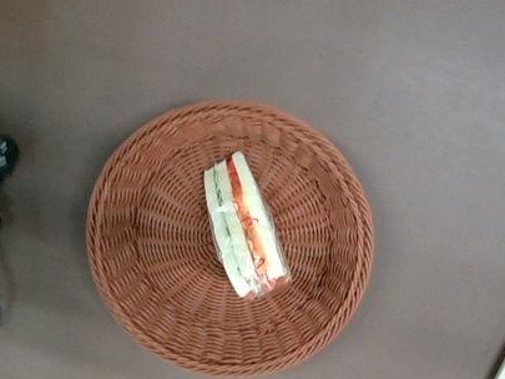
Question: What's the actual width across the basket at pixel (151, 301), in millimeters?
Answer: That'd be about 292 millimeters.

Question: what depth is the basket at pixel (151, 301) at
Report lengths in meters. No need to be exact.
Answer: It's about 0.54 meters away.

